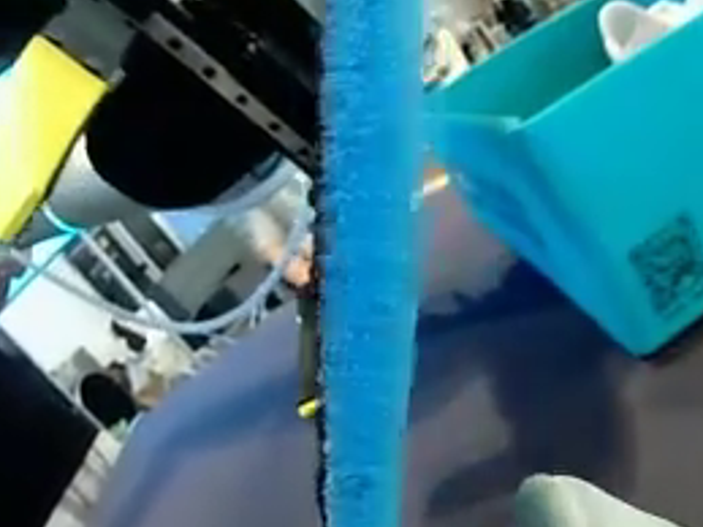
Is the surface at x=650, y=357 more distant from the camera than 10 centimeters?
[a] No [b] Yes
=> [b]
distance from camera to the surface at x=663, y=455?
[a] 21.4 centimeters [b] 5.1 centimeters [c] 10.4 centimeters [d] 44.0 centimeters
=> [a]
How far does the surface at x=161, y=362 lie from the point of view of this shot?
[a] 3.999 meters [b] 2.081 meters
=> [a]
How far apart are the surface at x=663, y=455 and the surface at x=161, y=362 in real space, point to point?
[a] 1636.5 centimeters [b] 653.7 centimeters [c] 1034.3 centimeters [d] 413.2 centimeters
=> [d]
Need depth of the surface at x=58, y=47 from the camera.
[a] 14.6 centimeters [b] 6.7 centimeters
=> [a]
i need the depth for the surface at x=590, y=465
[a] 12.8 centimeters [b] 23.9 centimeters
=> [b]
